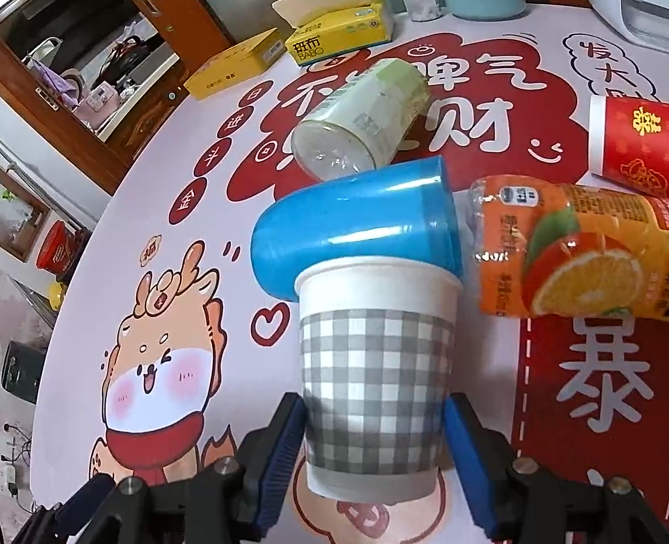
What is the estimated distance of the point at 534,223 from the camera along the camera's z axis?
10.6cm

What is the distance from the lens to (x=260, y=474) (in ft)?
0.24

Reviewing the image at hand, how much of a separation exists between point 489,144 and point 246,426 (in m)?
0.25

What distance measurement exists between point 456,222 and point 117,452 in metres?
0.32

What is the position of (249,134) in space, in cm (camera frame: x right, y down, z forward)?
(-10.1, -16.0, 36.4)

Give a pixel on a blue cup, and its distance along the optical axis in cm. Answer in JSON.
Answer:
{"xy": [356, 224], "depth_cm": 14.3}

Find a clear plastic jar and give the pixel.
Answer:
[362, 118]

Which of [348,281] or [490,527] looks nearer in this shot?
[490,527]

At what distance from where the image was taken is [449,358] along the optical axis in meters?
0.12

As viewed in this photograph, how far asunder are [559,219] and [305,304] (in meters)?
0.10

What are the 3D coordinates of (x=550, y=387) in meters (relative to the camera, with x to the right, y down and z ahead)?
(0.099, 0.052, 0.126)

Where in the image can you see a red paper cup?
(649, 147)

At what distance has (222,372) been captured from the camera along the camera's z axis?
0.691ft

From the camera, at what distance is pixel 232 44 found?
569 millimetres

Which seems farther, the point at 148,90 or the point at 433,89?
the point at 148,90

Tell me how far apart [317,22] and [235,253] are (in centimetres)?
34.1

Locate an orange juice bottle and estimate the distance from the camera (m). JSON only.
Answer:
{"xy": [600, 258], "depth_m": 0.095}

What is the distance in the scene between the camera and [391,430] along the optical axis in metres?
0.10

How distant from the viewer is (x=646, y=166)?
4.60 inches

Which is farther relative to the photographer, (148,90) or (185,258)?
(148,90)

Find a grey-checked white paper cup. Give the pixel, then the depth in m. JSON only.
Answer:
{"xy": [377, 374], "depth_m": 0.107}

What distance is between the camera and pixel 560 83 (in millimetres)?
219
